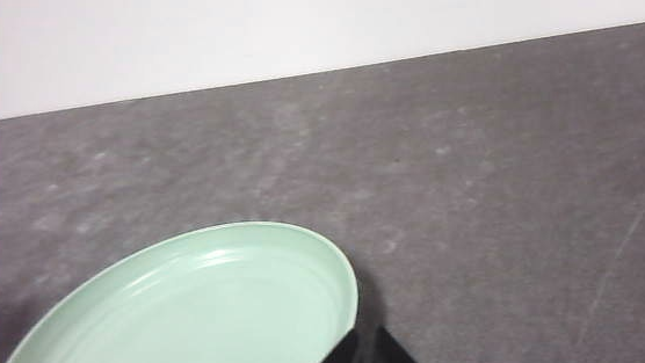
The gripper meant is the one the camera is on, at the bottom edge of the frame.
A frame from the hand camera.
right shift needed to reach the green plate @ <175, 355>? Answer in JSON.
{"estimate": false}
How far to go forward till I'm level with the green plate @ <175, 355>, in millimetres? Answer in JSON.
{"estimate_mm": 154}
